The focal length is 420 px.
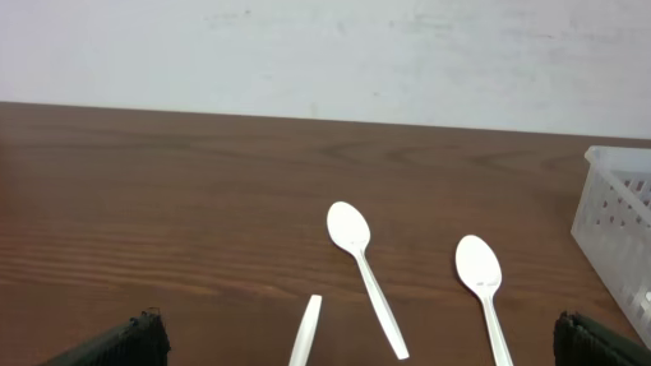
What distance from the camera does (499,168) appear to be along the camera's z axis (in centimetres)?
50.8

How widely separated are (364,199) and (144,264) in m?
0.22

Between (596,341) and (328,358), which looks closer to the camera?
(596,341)

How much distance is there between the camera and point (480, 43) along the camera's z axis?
0.53 meters

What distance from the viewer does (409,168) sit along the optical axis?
50.4 cm

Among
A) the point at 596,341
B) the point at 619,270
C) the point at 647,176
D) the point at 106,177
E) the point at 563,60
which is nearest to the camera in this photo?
the point at 596,341

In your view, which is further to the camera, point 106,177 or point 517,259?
point 106,177

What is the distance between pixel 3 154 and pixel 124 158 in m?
0.14

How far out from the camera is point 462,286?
335 mm

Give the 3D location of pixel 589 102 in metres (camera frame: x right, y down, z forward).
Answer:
(0.376, -0.115, 0.562)

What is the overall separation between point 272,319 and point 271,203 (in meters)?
0.15

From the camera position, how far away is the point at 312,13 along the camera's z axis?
21.03 inches

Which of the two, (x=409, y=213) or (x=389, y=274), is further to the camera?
(x=409, y=213)

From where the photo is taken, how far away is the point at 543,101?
0.57m

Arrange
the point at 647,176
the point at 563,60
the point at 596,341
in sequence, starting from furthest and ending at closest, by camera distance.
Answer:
the point at 563,60
the point at 647,176
the point at 596,341

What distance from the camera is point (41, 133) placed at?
56.5cm

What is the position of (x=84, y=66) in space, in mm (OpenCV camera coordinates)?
(-333, -162, 602)

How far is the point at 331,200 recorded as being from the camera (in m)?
0.44

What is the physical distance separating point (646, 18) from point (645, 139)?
0.18 metres

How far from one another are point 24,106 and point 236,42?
0.34 meters

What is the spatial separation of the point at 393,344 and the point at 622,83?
512mm

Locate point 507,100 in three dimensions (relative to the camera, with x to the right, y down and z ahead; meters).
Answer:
(0.259, -0.118, 0.572)

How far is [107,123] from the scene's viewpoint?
1.958ft
